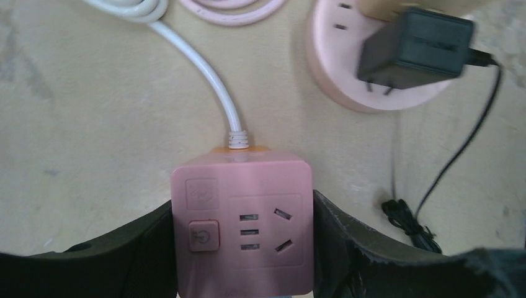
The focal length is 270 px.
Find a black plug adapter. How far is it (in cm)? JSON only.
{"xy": [415, 52], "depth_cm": 11.9}
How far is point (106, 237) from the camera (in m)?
0.085
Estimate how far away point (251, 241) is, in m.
0.109
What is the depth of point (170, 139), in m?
0.195
